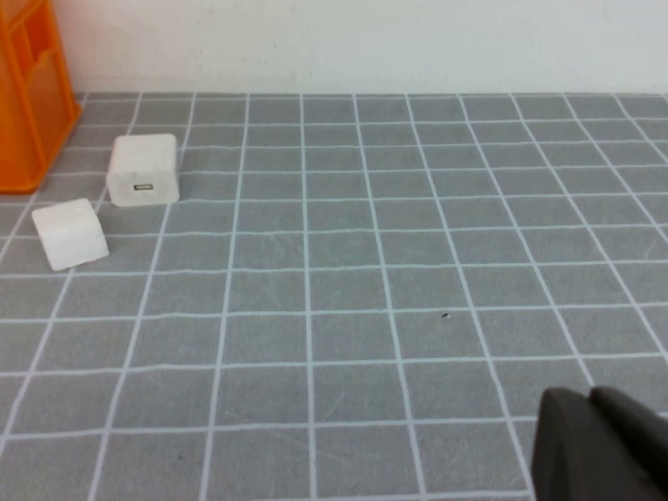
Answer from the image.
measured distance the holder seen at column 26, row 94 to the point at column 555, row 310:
0.40 m
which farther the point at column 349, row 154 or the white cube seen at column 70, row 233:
the point at column 349, row 154
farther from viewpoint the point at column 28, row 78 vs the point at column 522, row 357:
the point at column 28, row 78
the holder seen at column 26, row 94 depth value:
0.46 m
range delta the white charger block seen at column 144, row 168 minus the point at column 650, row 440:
0.38 m
